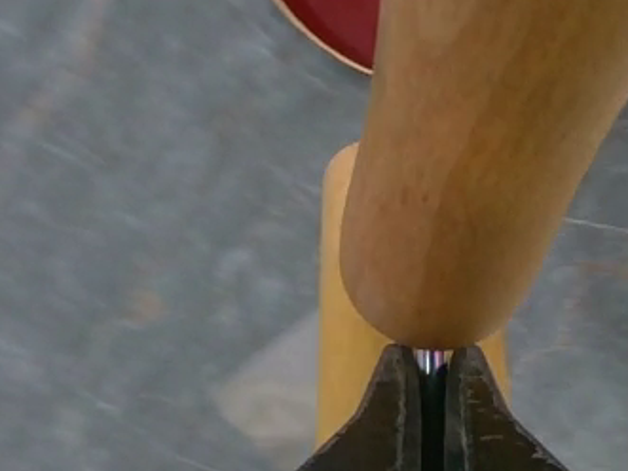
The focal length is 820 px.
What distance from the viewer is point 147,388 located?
17.61 inches

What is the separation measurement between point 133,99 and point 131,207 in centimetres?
6.3

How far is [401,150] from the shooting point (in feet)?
0.28

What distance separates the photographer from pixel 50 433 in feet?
1.54

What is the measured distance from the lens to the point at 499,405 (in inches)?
4.41

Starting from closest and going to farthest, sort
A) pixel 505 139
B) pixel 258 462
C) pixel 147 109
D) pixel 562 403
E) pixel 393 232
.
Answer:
1. pixel 505 139
2. pixel 393 232
3. pixel 562 403
4. pixel 258 462
5. pixel 147 109

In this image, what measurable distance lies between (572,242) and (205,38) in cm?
23.6

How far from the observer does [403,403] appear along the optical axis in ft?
0.37

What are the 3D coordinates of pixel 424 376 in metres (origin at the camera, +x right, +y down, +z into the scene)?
(0.017, 0.022, 0.125)

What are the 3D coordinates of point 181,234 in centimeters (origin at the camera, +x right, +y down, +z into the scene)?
(-6.8, 0.0, 45.5)

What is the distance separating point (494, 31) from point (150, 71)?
43.8cm

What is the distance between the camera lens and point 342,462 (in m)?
0.09

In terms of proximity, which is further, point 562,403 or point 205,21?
point 205,21

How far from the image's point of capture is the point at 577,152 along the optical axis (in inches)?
3.18

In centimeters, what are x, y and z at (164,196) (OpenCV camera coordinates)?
(-7.8, -2.1, 46.5)

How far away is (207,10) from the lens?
47.5 centimetres

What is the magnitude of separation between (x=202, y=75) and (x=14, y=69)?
0.14m

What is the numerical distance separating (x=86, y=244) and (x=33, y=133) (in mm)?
82

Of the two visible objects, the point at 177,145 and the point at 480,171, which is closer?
the point at 480,171

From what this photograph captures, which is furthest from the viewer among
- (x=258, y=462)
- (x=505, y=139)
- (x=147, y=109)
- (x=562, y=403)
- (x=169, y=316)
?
(x=147, y=109)

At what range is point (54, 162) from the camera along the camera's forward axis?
0.51 m

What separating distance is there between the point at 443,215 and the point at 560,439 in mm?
285

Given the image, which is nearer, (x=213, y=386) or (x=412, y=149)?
(x=412, y=149)
